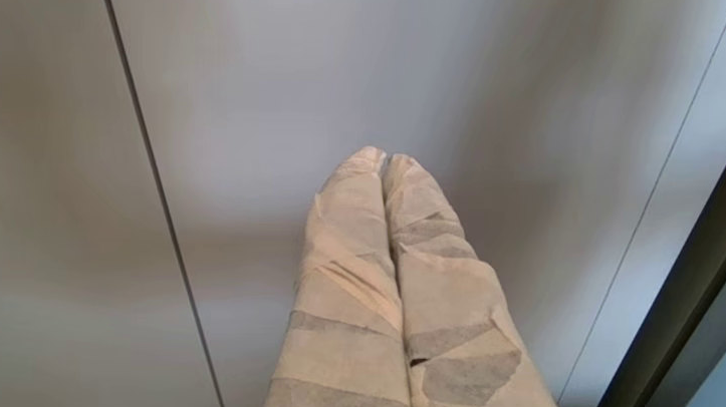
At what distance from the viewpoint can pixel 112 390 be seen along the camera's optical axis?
0.713m

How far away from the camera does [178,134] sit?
490 millimetres

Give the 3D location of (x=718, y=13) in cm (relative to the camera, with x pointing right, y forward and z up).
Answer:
(26.6, 51.4, 14.4)

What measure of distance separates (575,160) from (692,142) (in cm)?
10.9

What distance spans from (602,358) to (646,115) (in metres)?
0.408

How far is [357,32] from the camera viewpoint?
462mm

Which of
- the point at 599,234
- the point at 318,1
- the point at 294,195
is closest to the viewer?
the point at 318,1

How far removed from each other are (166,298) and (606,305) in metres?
0.495

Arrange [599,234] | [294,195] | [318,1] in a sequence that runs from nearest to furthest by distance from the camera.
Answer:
1. [318,1]
2. [294,195]
3. [599,234]

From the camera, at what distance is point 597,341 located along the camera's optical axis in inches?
32.79

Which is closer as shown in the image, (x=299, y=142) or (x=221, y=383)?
(x=299, y=142)

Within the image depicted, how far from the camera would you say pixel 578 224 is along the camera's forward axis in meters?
0.663

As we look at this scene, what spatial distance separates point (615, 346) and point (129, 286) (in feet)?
1.962

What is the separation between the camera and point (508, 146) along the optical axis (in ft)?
1.866

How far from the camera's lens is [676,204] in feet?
2.188

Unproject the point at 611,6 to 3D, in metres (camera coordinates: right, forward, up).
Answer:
(0.178, 0.490, 0.143)

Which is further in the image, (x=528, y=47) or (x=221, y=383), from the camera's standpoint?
(x=221, y=383)

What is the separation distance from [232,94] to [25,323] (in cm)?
32.2

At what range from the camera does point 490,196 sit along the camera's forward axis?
60.8 centimetres

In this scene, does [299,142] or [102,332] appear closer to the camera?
[299,142]

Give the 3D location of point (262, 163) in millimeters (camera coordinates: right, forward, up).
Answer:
(-82, 527, 32)

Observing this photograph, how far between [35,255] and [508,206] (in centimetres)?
42.2

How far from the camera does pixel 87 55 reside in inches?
16.95
